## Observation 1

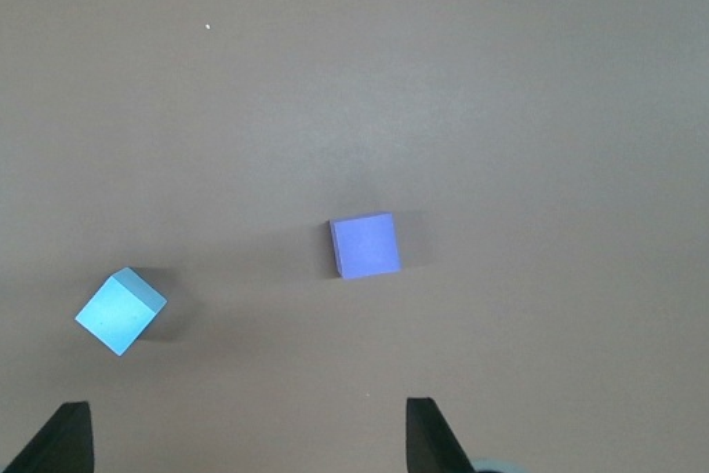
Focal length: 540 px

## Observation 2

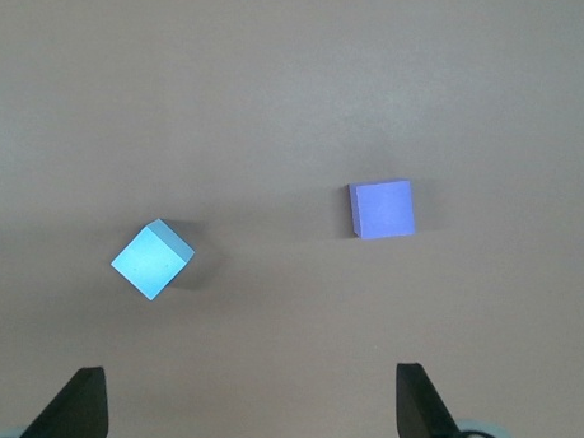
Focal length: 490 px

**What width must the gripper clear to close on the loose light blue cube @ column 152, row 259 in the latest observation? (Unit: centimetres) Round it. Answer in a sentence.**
Side to side, the width of the loose light blue cube @ column 152, row 259 in the latest observation is about 7 cm.

